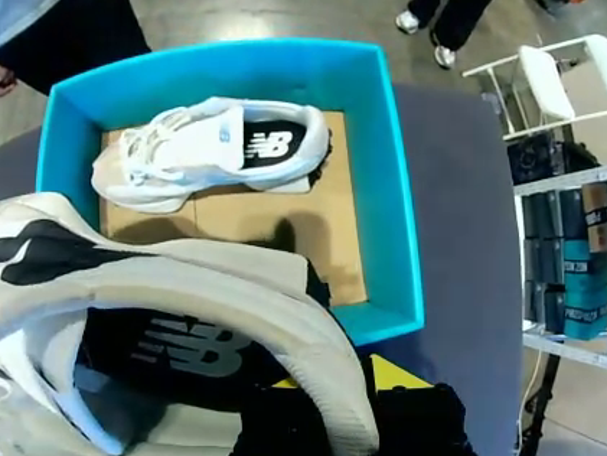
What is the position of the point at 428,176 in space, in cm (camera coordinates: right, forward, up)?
(18.9, 43.2, 8.1)

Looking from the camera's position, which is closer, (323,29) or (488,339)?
(488,339)

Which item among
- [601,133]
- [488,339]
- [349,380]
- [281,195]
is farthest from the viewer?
[601,133]

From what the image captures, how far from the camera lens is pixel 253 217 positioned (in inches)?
15.02

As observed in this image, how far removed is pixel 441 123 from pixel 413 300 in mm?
326

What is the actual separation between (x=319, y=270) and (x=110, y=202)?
301 millimetres

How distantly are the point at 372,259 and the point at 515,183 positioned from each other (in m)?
1.377

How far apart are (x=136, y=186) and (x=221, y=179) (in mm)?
104

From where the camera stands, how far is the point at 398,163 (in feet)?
0.891

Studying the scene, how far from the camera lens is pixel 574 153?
45.48 inches

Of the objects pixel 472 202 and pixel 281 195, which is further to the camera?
pixel 472 202

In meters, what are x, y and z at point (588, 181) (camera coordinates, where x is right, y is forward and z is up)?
(1.096, 0.785, 0.211)

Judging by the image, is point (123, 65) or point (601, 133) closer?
point (123, 65)

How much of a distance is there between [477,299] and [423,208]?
0.598ft

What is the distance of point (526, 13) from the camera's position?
5.434 feet

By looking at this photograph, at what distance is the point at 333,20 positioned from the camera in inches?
50.32

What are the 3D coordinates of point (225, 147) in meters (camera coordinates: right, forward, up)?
(-0.074, 0.269, 0.074)

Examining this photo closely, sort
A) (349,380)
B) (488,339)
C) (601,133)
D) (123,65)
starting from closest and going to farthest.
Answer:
(349,380), (123,65), (488,339), (601,133)

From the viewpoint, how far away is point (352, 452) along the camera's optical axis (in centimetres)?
6.4

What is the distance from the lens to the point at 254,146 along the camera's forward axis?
34.6cm

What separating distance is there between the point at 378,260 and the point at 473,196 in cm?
23.4

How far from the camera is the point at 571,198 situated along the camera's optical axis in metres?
0.901

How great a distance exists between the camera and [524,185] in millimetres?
1168
